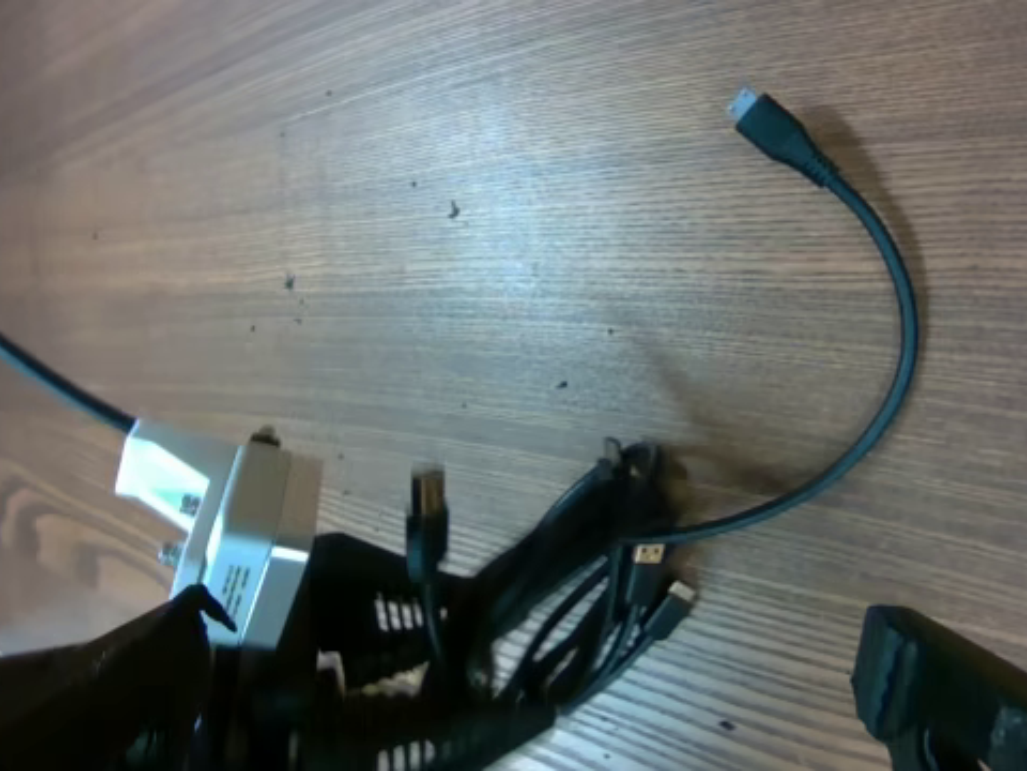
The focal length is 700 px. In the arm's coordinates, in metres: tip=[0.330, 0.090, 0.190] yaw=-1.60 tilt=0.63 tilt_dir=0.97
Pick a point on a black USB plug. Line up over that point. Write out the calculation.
Black USB plug: at (771, 127)
Where the gripper would land: (821, 432)
Offset right in the picture ~ -0.020 m
Offset up in the picture ~ 0.113 m
Picture right, in the arm's axes = (cos(yaw), sin(yaw)) = (cos(-1.60), sin(-1.60)) = (-0.029, -1.000)
Picture up, in the arm's axes = (-sin(yaw), cos(yaw)) = (1.000, -0.029)
Move = offset right * picture right + offset up * picture up = -0.020 * (-0.029, -1.000) + 0.113 * (1.000, -0.029) = (0.114, 0.017) m
Target = tip + move = (0.330, 0.090) + (0.114, 0.017) = (0.444, 0.107) m
Distance to move = sqrt(0.114**2 + 0.017**2) = 0.115 m
Lined up before moving (within 0.02 m)? 0.115 >= 0.02, so no
